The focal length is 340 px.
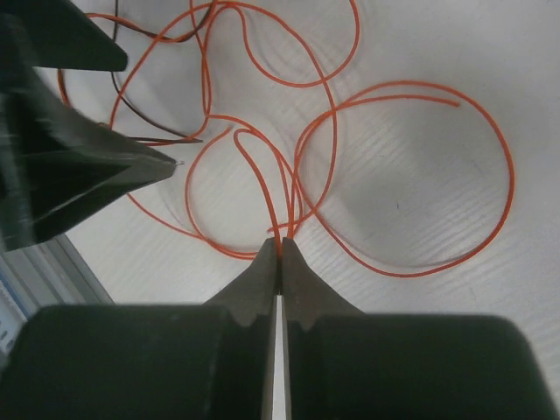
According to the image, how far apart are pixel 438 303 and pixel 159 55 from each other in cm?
23.5

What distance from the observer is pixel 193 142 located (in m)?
0.230

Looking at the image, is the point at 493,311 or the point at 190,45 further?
the point at 190,45

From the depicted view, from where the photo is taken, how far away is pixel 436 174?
181mm

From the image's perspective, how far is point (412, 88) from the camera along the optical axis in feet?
0.587

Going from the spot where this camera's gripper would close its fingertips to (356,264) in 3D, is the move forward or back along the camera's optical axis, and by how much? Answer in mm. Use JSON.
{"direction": "forward", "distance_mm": 54}

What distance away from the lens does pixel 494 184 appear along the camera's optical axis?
17.2 centimetres

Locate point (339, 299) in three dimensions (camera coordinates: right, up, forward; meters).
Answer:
(0.014, -0.021, 0.085)

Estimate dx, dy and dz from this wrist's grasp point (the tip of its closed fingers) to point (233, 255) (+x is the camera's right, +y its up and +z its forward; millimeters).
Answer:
(-31, -10, 83)

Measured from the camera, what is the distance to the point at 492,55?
16.4 cm

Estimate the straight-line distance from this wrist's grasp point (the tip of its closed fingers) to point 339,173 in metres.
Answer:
0.074

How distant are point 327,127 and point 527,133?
0.325 ft

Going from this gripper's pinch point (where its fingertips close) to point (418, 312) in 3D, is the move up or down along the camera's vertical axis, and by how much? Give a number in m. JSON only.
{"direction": "down", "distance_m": 0.039}

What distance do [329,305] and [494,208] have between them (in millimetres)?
138

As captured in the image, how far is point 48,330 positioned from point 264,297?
0.191 ft

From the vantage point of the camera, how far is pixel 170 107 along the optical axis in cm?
23.2

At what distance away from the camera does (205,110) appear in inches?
8.79

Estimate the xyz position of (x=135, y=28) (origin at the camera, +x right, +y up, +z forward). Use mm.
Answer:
(-100, 127, 231)

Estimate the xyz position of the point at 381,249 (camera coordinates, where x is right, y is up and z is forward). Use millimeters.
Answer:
(58, -20, 197)

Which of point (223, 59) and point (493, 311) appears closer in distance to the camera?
point (493, 311)

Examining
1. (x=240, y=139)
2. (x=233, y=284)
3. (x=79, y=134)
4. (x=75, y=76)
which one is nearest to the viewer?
(x=233, y=284)

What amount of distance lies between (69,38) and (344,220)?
7.11 inches

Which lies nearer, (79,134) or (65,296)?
(79,134)

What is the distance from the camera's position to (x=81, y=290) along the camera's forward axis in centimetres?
29.4

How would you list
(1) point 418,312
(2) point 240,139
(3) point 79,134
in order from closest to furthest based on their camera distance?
(3) point 79,134
(1) point 418,312
(2) point 240,139

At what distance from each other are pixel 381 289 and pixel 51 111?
7.06 inches

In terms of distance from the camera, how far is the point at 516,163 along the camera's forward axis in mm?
167
